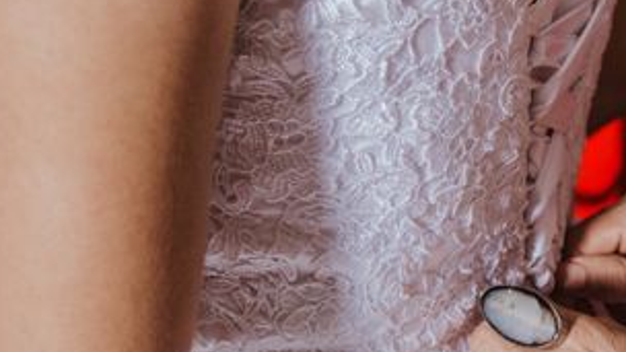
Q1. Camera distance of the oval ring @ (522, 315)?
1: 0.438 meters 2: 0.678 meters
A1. 2

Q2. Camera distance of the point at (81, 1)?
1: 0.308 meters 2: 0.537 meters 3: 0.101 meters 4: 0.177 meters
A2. 2

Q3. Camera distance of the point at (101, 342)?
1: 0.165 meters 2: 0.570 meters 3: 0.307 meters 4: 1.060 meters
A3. 2

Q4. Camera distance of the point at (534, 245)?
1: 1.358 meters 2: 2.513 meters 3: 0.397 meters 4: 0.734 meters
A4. 4

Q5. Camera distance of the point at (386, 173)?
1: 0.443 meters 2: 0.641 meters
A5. 2

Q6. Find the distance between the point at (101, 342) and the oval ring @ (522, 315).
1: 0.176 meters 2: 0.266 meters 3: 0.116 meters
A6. 1

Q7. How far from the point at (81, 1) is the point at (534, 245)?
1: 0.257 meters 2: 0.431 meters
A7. 1

